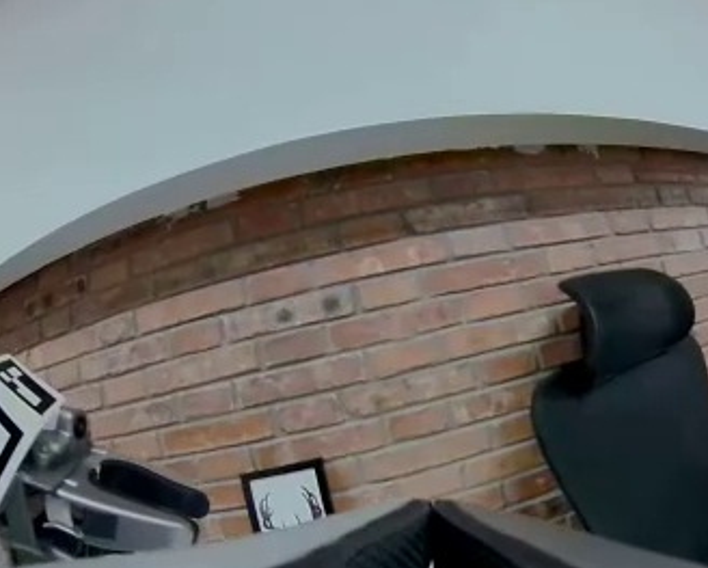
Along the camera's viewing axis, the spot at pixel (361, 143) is 529 mm out.
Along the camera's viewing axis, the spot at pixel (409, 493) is 499 mm out.
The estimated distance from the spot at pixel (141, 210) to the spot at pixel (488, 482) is 794 mm.
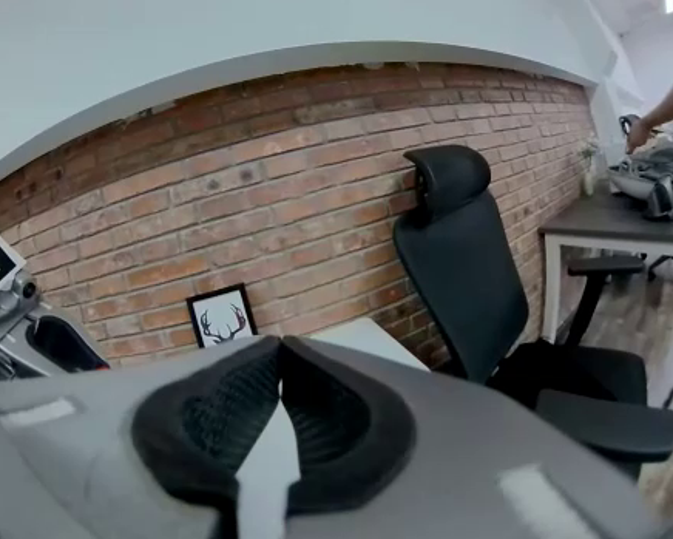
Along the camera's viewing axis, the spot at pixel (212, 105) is 434 mm out.
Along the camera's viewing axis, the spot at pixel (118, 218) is 416 mm out.
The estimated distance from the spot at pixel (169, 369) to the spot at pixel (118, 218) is 616 mm.
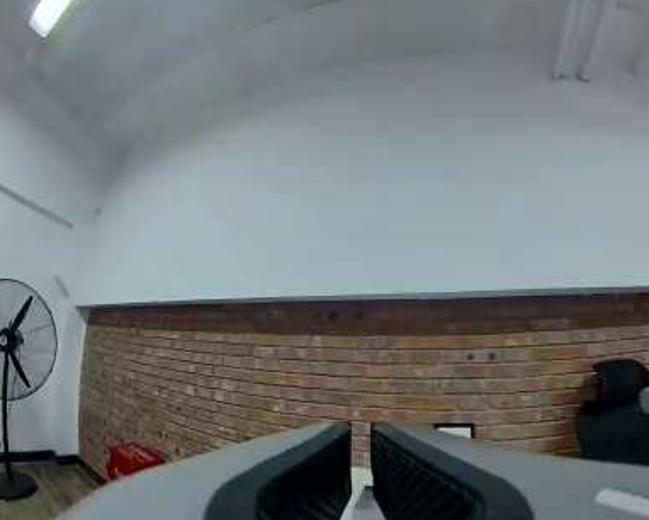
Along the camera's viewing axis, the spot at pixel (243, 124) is 1754 mm out.
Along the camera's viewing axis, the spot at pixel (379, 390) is 905 mm out.
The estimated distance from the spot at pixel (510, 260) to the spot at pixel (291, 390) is 1043 mm.
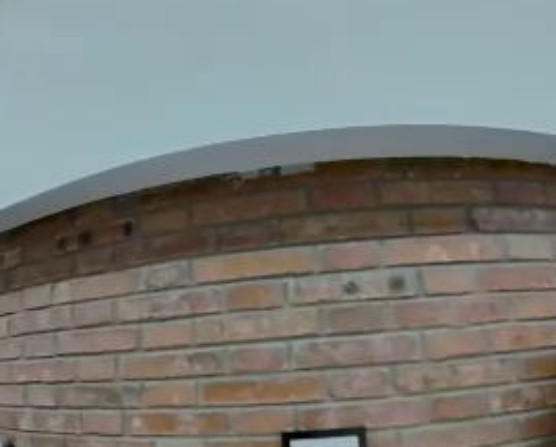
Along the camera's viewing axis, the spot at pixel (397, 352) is 492 mm out.
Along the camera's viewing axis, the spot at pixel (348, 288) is 548 mm out.
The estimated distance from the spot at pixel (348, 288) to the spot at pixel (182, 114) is 420 mm.
